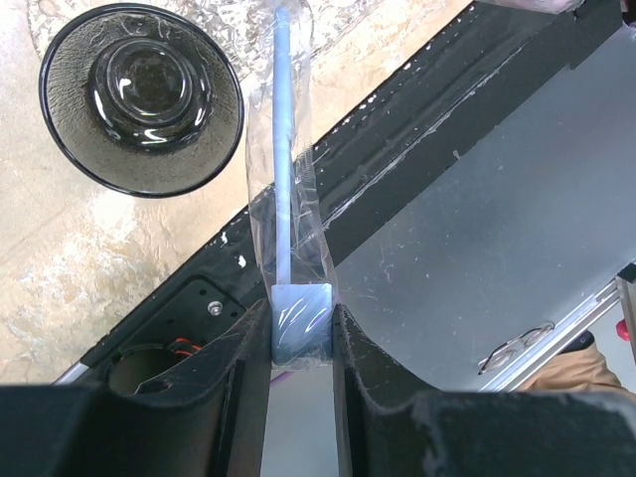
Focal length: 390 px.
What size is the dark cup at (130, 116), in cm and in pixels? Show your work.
True size: about 8.0 cm
Edge pixels: (93, 179), (187, 22)
Size in pixels = sqrt((187 - 93)^2 + (179 - 22)^2) = 183 px
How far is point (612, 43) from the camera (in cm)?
38.8
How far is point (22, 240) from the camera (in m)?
0.28
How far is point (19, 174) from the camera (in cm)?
25.9
